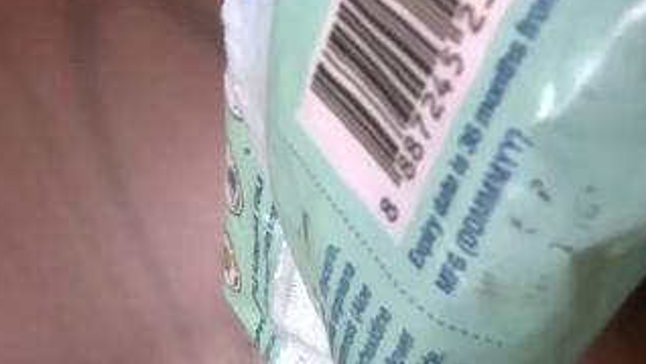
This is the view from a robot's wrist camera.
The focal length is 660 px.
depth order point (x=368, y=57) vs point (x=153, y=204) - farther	Point (x=153, y=204)
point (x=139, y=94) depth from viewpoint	20.4 centimeters
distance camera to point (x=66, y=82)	21.4 centimeters
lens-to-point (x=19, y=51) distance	21.9 centimeters
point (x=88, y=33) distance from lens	20.9 centimeters
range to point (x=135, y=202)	20.7 centimeters
